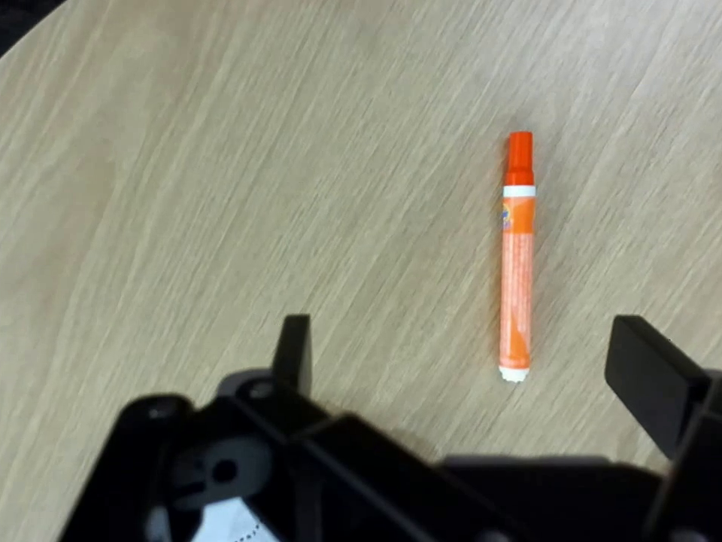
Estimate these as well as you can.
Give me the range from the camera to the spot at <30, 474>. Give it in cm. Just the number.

34.4

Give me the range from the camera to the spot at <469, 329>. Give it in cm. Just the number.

30.8

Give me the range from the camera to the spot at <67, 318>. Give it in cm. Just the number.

33.1

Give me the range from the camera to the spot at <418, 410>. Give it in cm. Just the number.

31.5

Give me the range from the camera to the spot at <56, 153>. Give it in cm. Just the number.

32.1

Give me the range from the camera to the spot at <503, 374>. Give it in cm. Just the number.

29.9

